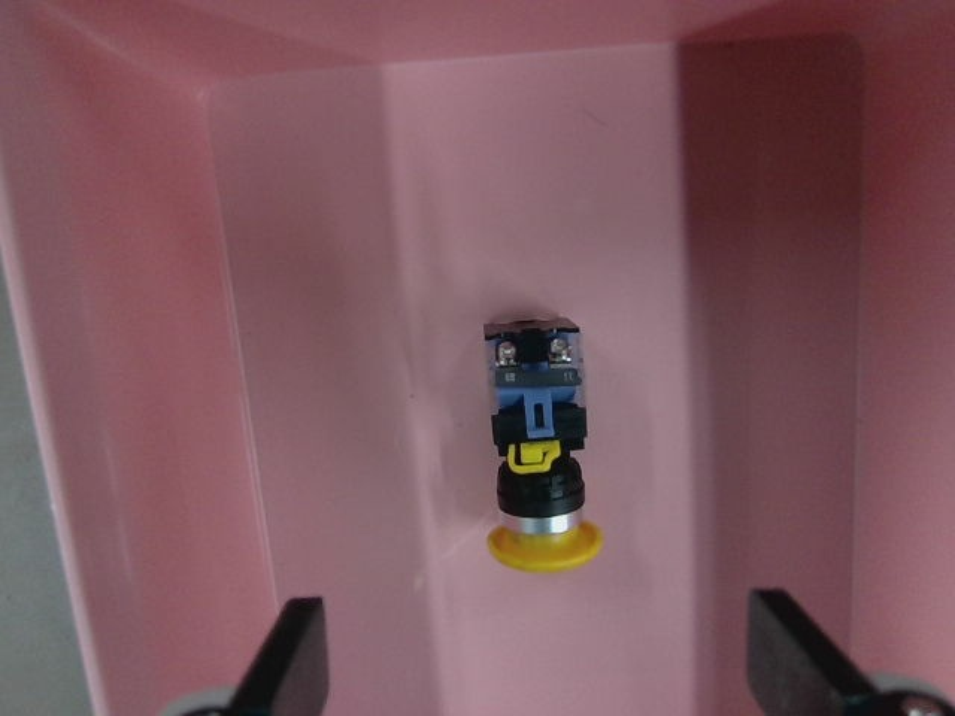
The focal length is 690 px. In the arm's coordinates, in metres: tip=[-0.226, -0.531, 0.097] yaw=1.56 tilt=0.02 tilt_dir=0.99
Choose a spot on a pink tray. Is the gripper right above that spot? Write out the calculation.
Pink tray: pixel (151, 375)
Going straight down, the gripper lands at: (516, 520)
Offset right in the image ≈ -0.103 m
Offset up in the image ≈ 0.053 m
Image right, in the arm's axes = (cos(yaw), sin(yaw)) = (cos(1.56), sin(1.56)) = (0.011, 1.000)
Image up, in the arm's axes = (-sin(yaw), cos(yaw)) = (-1.000, 0.011)
Move = offset right × image right + offset up × image up = -0.103 × (0.011, 1.000) + 0.053 × (-1.000, 0.011) = (-0.054, -0.102) m
New position = tip + move = (-0.226, -0.531) + (-0.054, -0.102) = (-0.280, -0.633) m
Distance to move = √((-0.054)² + (-0.102)²) = 0.115 m
Lined up (within 0.02 m)? 0.115 ≥ 0.02, so no
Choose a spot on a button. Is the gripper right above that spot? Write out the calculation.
Button: pixel (545, 455)
Going straight down, the gripper lands at: (516, 520)
Offset right in the image ≈ 0.009 m
Offset up in the image ≈ 0.022 m
Image right, in the arm's axes = (cos(yaw), sin(yaw)) = (cos(1.56), sin(1.56)) = (0.011, 1.000)
Image up, in the arm's axes = (-sin(yaw), cos(yaw)) = (-1.000, 0.011)
Move = offset right × image right + offset up × image up = 0.009 × (0.011, 1.000) + 0.022 × (-1.000, 0.011) = (-0.022, 0.009) m
New position = tip + move = (-0.226, -0.531) + (-0.022, 0.009) = (-0.248, -0.522) m
Distance to move = √((-0.022)² + 0.009²) = 0.024 m
Lined up (within 0.02 m)? 0.024 ≥ 0.02, so no
